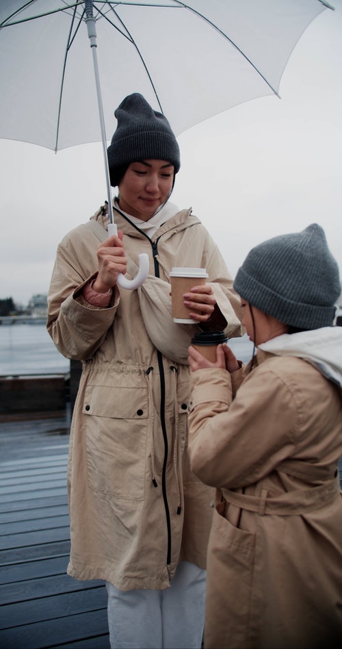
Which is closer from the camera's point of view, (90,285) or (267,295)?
(267,295)

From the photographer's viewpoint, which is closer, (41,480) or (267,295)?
(267,295)

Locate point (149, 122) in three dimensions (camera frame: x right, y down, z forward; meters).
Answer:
(-0.06, -0.58, 1.41)

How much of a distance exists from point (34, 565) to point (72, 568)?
105 centimetres

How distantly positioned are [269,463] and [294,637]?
380mm

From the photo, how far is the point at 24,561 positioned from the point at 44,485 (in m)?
0.98

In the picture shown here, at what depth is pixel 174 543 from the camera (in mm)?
1431

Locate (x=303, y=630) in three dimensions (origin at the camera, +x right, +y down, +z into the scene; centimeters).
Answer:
(29, 66, 106)

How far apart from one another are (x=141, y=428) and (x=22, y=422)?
4169 mm

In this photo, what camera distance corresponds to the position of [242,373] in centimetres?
132

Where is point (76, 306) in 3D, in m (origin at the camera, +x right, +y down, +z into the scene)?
(-0.26, -0.05, 1.35)

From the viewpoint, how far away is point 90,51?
1691 millimetres

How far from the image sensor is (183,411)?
1.46m

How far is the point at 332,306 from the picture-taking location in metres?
1.12

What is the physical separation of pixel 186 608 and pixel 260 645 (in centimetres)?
52

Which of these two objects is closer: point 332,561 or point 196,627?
point 332,561

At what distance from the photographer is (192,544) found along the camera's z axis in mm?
1513

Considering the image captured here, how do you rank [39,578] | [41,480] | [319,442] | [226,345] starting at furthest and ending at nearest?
[41,480] → [39,578] → [226,345] → [319,442]

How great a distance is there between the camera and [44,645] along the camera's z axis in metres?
1.83

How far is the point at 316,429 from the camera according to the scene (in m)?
1.02

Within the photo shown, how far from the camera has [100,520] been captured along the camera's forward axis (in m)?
1.47

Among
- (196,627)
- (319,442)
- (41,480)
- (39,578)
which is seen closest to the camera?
(319,442)

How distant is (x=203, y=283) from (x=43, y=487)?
2532 mm
